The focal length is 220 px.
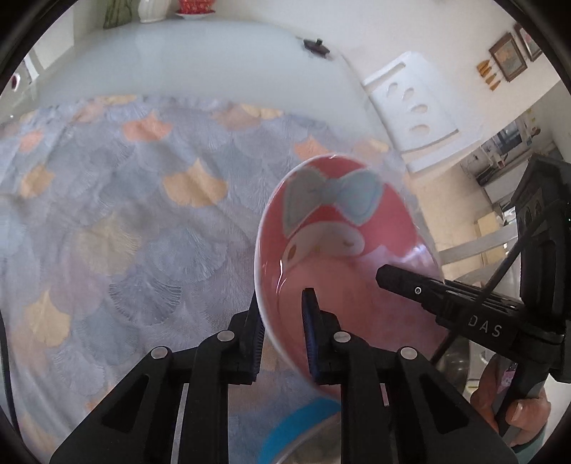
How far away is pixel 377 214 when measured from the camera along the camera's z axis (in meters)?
0.16

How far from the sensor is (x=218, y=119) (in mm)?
209

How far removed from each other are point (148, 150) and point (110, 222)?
3.09 inches

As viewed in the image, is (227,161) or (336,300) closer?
(336,300)

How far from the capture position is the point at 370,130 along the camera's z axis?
32.1 cm

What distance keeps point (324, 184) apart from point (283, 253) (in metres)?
0.05

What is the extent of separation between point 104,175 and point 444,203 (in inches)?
19.66

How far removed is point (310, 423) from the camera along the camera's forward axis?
13.2 cm

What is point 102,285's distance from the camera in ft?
0.38

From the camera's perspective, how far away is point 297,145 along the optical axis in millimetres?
235

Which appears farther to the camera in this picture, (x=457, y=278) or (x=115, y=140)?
(x=457, y=278)

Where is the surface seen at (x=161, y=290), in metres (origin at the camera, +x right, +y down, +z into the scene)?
(-0.086, 0.036, 0.135)

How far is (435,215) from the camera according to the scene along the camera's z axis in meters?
0.34

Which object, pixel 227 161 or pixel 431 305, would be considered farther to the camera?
pixel 227 161

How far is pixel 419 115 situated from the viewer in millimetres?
377

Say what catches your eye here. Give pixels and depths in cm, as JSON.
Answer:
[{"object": "blue bowl", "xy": [303, 424], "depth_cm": 13.0}, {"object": "white table", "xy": [200, 57], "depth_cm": 25.0}, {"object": "pink bowl", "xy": [342, 228], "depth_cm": 16.4}, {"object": "grey tablecloth", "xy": [135, 221], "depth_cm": 14.3}]

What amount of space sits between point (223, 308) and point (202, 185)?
103 mm

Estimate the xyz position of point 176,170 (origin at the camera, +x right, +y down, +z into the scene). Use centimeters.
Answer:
(-9.5, -6.0, 17.1)
